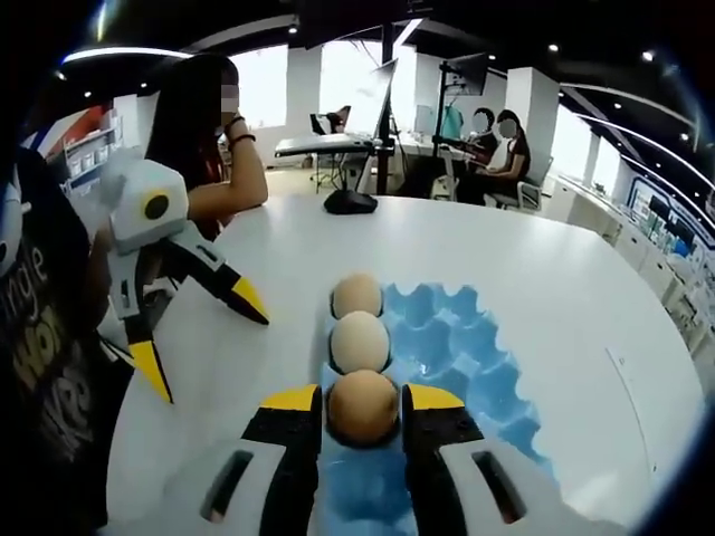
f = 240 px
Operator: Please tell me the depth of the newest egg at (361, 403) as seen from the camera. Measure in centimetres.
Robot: 10.2 centimetres
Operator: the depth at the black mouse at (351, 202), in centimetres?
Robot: 42.0 centimetres
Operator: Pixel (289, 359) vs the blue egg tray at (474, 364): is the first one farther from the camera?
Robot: yes
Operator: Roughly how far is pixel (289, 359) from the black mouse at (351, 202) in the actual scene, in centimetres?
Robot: 31.6 centimetres
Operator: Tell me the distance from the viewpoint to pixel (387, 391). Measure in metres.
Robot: 0.111 metres
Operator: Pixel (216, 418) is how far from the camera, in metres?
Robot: 0.129 metres
